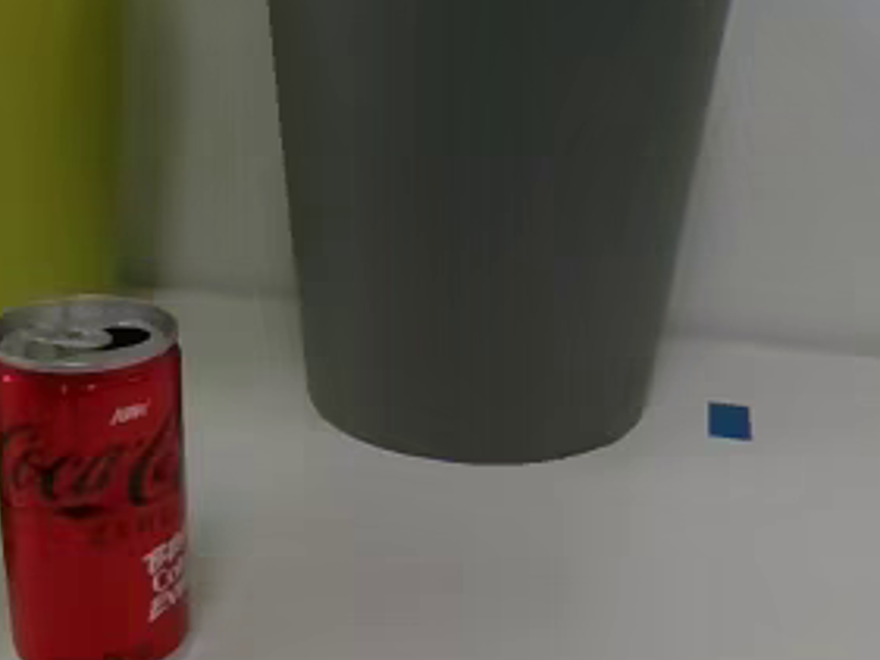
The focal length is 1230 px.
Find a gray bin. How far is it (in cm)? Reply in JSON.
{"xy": [490, 151], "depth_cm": 45.1}
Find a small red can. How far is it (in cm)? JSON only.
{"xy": [89, 458], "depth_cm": 32.9}
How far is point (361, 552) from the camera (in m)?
0.440
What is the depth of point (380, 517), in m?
0.465
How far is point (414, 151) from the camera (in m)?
0.454
